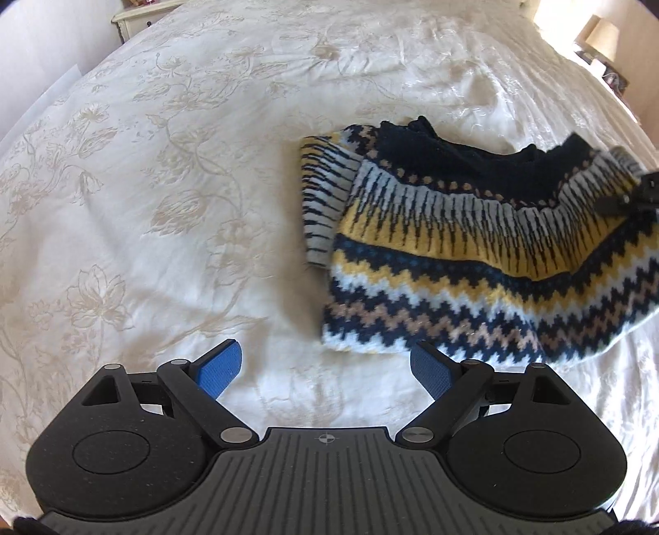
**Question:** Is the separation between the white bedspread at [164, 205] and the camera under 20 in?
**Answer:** Yep.

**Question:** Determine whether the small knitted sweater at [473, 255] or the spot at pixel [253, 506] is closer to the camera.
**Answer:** spot at pixel [253, 506]

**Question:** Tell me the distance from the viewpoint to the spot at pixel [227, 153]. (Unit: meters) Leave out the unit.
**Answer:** 0.265

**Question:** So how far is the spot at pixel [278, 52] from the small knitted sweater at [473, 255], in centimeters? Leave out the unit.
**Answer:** 40.1

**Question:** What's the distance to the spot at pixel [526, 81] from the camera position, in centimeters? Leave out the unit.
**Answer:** 48.9

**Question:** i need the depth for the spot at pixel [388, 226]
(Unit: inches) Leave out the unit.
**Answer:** 9.7

